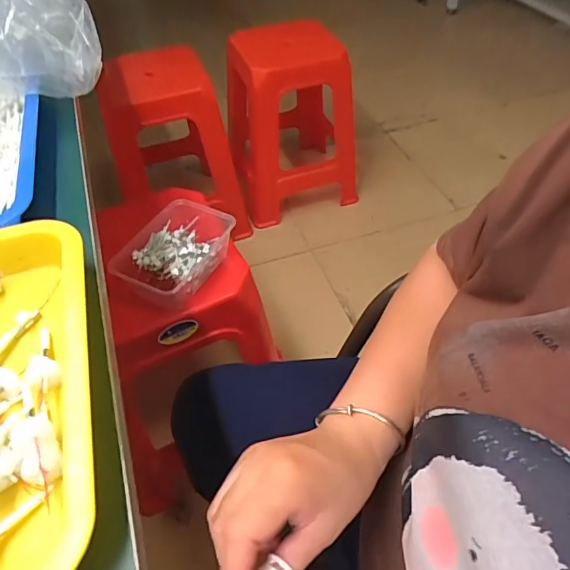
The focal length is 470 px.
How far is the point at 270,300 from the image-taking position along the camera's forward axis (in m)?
1.287

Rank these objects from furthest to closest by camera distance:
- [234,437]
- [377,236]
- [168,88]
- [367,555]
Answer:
[377,236], [168,88], [234,437], [367,555]

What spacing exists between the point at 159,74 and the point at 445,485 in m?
1.174

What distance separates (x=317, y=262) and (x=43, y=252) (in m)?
1.021

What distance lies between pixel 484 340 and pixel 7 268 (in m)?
0.339

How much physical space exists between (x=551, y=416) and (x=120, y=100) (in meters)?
1.286

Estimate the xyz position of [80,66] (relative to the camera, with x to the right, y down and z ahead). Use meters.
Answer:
(-0.223, -0.238, 0.511)

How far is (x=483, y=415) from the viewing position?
24.6 cm

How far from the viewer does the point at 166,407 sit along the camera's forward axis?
0.836 metres

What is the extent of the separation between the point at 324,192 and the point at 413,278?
106.7cm

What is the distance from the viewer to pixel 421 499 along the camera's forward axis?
287 millimetres

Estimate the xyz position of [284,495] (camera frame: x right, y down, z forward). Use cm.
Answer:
(0.0, 11.9, 26.4)

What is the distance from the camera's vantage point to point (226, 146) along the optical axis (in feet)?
4.265

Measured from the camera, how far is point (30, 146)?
435mm

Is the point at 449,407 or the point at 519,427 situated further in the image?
the point at 449,407

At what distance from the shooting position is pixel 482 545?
223mm

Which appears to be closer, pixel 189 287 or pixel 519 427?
pixel 519 427

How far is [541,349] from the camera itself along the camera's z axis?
24.2cm

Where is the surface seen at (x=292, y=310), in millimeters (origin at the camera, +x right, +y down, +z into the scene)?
(21, 70, 1277)

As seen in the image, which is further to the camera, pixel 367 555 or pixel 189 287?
pixel 189 287

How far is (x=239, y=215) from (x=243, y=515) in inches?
46.60

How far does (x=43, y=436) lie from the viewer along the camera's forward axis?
10.14 inches

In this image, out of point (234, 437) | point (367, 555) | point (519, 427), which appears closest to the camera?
point (519, 427)
